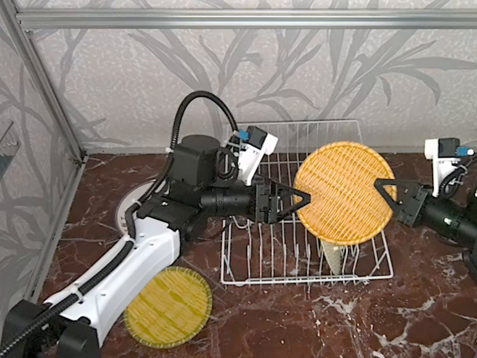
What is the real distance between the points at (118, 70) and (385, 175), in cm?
69.2
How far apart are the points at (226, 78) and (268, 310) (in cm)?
55.6
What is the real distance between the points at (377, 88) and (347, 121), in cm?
12.4
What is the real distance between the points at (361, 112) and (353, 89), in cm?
7.8
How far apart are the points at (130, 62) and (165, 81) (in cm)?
9.3
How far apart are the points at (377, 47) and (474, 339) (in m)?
0.663
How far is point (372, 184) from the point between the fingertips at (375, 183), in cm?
0.6
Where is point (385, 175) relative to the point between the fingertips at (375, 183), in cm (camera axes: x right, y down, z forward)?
1.5, -1.3, -0.7
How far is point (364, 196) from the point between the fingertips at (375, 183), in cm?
2.8
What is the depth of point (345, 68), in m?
1.091
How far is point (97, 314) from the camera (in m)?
0.469
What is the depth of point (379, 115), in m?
1.197
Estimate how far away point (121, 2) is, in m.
0.956
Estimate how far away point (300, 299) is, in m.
0.962
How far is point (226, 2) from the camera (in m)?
0.960
